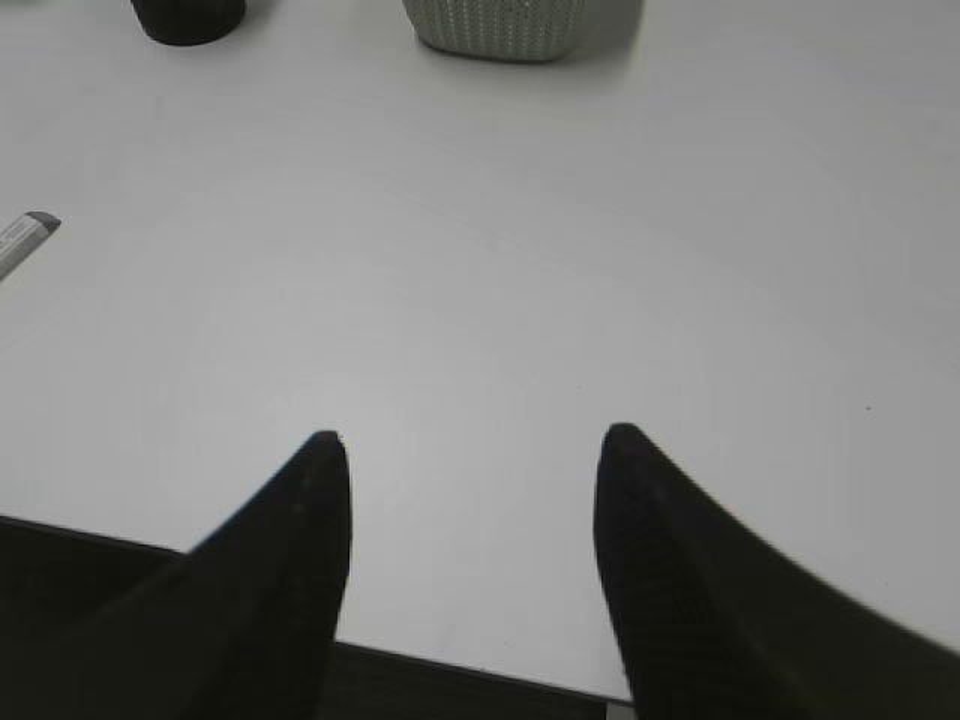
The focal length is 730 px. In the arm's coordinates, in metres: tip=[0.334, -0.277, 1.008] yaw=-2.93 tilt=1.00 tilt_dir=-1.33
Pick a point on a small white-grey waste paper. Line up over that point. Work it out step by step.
Small white-grey waste paper: at (32, 228)
Spot straight below the gripper: (495, 682)
Gap right in the image ≈ -0.262 m
Gap up in the image ≈ 0.245 m
Image right, in the arm's axes = (cos(yaw), sin(yaw)) = (cos(-2.93), sin(-2.93)) = (-0.978, -0.210)
Image up, in the arm's axes = (-sin(yaw), cos(yaw)) = (0.210, -0.978)
Move = gap right * image right + gap up * image up = -0.262 * (-0.978, -0.210) + 0.245 * (0.210, -0.978) = (0.308, -0.185) m
Goal = tip + move = (0.334, -0.277) + (0.308, -0.185) = (0.642, -0.462) m
Length of the move = sqrt(0.308^2 + (-0.185)^2) = 0.359 m
Lined up before the move (within 0.02 m)? 0.359 >= 0.02, so no
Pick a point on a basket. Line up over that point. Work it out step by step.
Basket: at (515, 30)
Spot straight below the gripper: (495, 682)
Gap right in the image ≈ 0.024 m
Gap up in the image ≈ 0.387 m
Image right, in the arm's axes = (cos(yaw), sin(yaw)) = (cos(-2.93), sin(-2.93)) = (-0.978, -0.210)
Image up, in the arm's axes = (-sin(yaw), cos(yaw)) = (0.210, -0.978)
Move = gap right * image right + gap up * image up = 0.024 * (-0.978, -0.210) + 0.387 * (0.210, -0.978) = (0.058, -0.384) m
Goal = tip + move = (0.334, -0.277) + (0.058, -0.384) = (0.392, -0.661) m
Length of the move = sqrt(0.058^2 + (-0.384)^2) = 0.388 m
Lined up before the move (within 0.02 m)? 0.388 >= 0.02, so no
